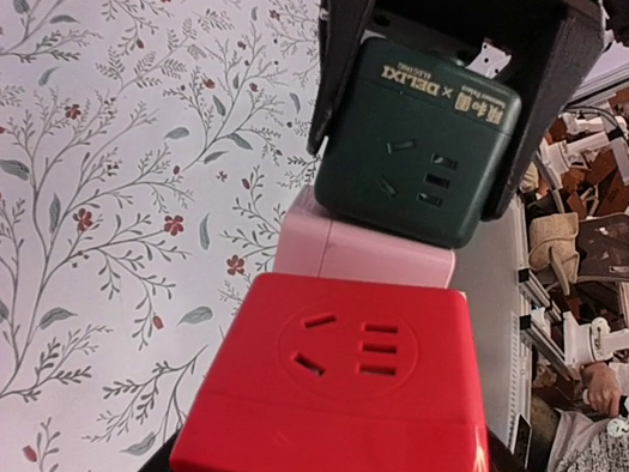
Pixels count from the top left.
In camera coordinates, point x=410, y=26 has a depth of 15 centimeters.
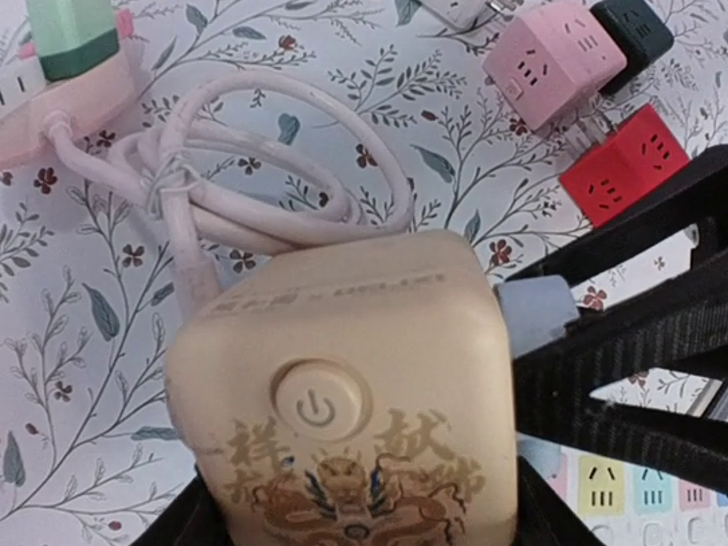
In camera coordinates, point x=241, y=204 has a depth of 11 centimeters.
